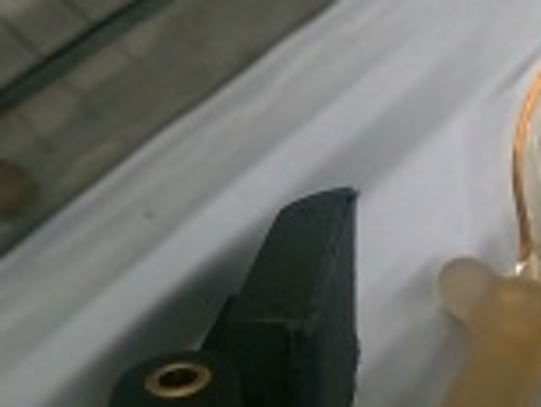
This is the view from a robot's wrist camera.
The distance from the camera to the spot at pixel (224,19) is 12 cm.
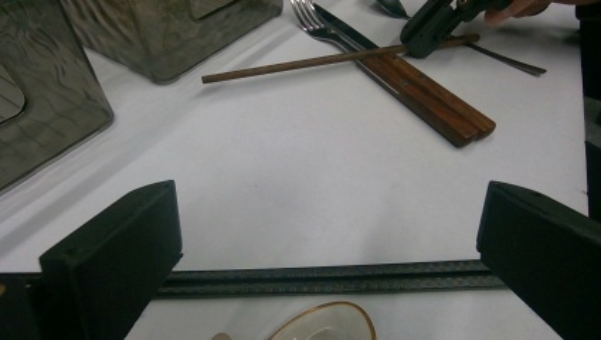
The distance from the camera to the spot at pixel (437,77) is 24 cm.
